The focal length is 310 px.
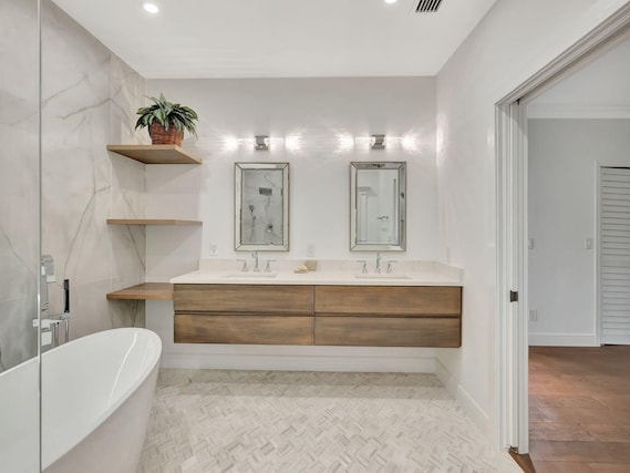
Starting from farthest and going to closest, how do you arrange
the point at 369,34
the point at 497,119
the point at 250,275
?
the point at 250,275 → the point at 369,34 → the point at 497,119

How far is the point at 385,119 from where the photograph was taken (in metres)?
2.77

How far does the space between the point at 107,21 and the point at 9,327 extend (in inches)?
86.3

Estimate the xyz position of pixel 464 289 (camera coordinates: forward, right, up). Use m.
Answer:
(2.23, 1.07, -0.38)

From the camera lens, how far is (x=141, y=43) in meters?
2.28

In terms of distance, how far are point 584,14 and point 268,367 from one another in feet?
9.64

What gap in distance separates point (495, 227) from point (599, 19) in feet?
3.23

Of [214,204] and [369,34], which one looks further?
[214,204]

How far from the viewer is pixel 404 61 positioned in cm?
250

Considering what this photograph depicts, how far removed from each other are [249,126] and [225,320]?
168cm

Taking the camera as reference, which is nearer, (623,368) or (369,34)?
(369,34)

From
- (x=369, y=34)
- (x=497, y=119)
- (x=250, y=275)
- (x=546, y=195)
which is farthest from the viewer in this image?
(x=546, y=195)

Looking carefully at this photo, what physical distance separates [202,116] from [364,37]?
1.53 meters

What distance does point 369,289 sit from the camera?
2271 millimetres

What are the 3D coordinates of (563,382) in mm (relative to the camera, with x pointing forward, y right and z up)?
(2501, 1989, -1173)

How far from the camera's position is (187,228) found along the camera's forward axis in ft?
9.23

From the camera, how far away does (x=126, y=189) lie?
259cm

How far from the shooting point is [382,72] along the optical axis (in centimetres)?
268

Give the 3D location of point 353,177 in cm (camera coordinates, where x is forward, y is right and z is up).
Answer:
(275, 34, 52)

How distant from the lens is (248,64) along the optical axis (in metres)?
2.56

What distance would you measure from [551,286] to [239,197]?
10.9ft

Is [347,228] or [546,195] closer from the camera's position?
[347,228]

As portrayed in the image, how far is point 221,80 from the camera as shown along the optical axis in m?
2.79
